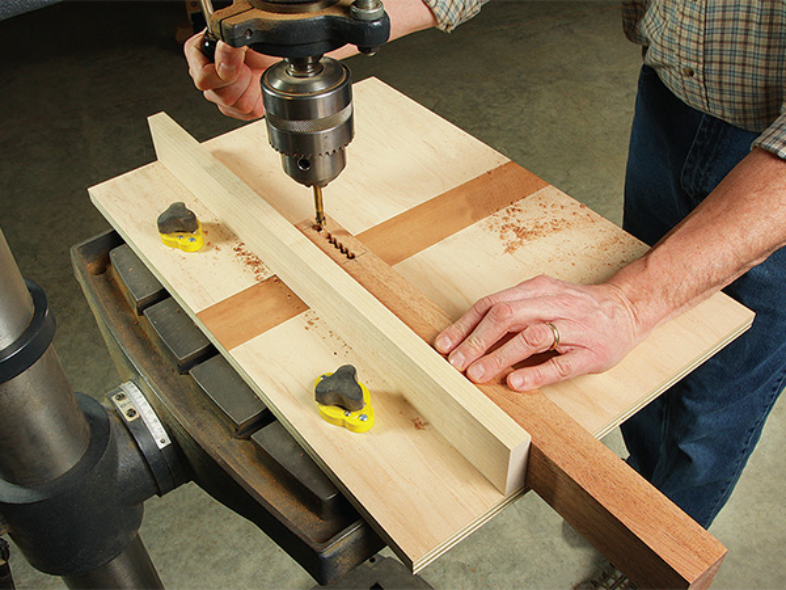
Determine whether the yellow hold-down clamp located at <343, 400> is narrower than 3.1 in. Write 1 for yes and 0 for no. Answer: 1
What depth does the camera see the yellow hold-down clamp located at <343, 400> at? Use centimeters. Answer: It's 86.4 cm away.
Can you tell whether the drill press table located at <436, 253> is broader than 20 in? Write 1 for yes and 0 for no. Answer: 0
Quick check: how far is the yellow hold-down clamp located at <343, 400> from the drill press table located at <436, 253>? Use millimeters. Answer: Looks like 207 mm.
